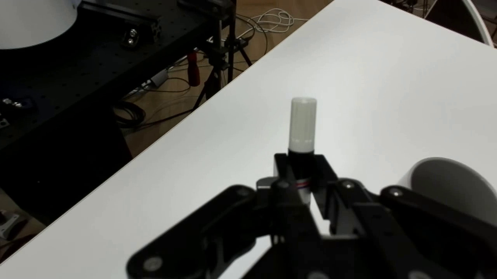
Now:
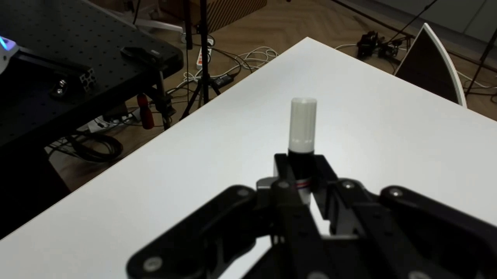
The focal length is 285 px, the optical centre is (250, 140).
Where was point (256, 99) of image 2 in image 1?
[312, 49]
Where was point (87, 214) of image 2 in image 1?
[180, 157]
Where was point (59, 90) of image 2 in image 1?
[130, 40]
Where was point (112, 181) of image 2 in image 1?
[194, 127]
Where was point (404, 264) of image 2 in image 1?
on the gripper
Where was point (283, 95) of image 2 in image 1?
[338, 46]
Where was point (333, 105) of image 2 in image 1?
[388, 55]
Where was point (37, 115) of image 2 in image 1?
[114, 64]
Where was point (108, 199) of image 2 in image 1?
[195, 143]
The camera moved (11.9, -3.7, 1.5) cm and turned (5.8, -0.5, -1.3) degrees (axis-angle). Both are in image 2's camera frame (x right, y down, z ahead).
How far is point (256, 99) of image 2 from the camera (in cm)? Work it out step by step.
In image 1: (312, 49)
Lens distortion: small
Without the rotation = (312, 49) rotated by (-5.8, 0.5, 1.3) degrees = (315, 81)
Shift in x = 315 - 256 = 59 px
Pixels from centre = 315 - 250 = 65 px
Depth = (focal length * move right - pixels from centre * move ahead) / shift = (285 * 11.9 - 65 * 1.5) / 59 = (3391.5 - 97.5) / 59 = 3294 / 59 = 55.8 cm
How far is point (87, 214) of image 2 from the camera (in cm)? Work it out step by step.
In image 1: (180, 157)
Lens distortion: small
Without the rotation = (180, 157) rotated by (-5.8, 0.5, 1.3) degrees = (181, 185)
Shift in x = 181 - 87 = 94 px
Pixels from centre = 181 - 250 = -69 px
Depth = (focal length * move right - pixels from centre * move ahead) / shift = (285 * 11.9 - (-69) * 1.5) / 94 = (3391.5 - (-103.5)) / 94 = 3495 / 94 = 37.2 cm
